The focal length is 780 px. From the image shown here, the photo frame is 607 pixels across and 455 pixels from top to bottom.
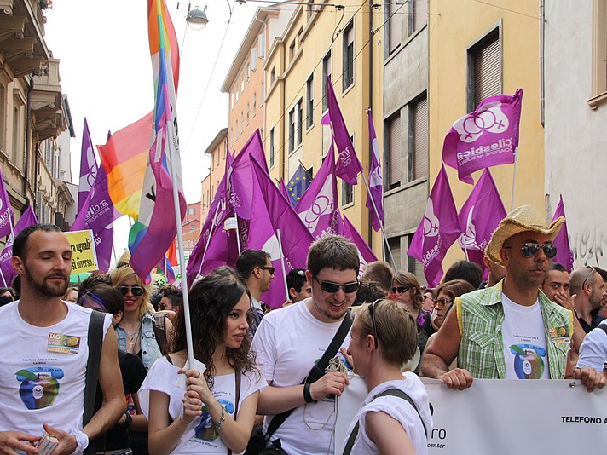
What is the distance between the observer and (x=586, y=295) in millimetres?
6400

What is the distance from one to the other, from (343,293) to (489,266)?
2.40 metres

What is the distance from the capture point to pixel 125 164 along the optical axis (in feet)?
24.6

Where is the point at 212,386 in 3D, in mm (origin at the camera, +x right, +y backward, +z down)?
(-426, -3649, 746)

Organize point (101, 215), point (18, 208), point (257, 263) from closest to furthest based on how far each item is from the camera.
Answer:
1. point (257, 263)
2. point (101, 215)
3. point (18, 208)

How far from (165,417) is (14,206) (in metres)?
22.0

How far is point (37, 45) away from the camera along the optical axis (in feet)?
74.4

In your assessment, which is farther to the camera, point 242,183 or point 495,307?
point 242,183

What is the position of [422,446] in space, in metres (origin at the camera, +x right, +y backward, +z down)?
(0.46, -2.99, 0.85)

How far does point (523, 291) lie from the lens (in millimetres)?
4011

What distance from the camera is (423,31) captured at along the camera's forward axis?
1925 centimetres

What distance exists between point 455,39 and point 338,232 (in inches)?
311

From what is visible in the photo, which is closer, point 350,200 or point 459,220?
point 459,220

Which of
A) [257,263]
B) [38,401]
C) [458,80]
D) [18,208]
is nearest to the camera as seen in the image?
[38,401]

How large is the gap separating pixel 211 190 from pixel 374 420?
62.4 m

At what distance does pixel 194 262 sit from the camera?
13.1 metres

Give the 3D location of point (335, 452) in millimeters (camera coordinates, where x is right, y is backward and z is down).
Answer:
(153, -3717, 1080)

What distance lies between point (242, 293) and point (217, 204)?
875 cm

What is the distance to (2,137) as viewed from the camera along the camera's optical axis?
22738mm

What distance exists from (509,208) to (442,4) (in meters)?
5.95

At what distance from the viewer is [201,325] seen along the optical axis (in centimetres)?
378

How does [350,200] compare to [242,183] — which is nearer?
[242,183]

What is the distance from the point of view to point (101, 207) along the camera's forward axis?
37.0 feet
